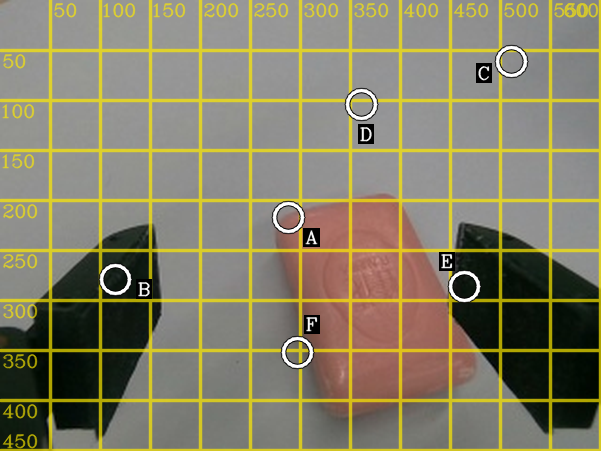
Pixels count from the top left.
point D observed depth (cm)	23
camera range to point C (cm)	25
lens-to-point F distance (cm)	16
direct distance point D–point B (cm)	19
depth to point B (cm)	7
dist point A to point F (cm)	5
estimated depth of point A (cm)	16
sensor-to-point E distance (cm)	10
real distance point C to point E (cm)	21
